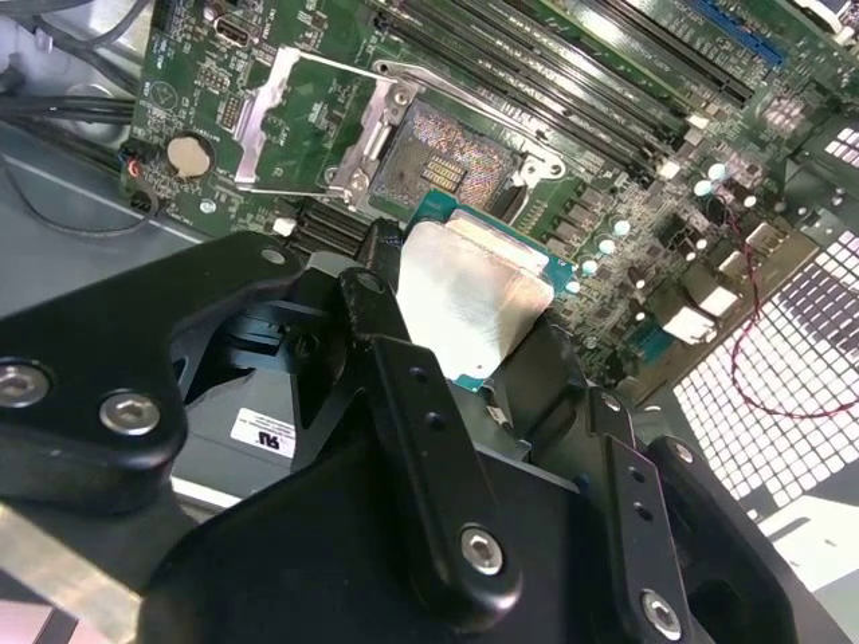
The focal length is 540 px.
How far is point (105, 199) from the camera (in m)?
0.27
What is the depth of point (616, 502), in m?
0.08
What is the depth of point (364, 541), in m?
0.07
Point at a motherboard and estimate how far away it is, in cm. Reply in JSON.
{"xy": [627, 133], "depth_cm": 24.7}
